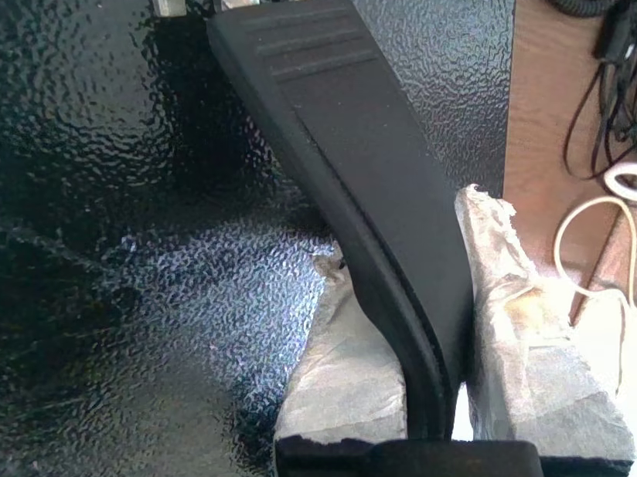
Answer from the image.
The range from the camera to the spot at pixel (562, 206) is 61.3cm.
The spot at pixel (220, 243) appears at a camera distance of 23.2cm.
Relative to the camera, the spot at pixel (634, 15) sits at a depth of 49.8cm.
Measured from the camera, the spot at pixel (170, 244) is 23.4cm away.
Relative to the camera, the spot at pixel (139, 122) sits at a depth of 21.9cm.
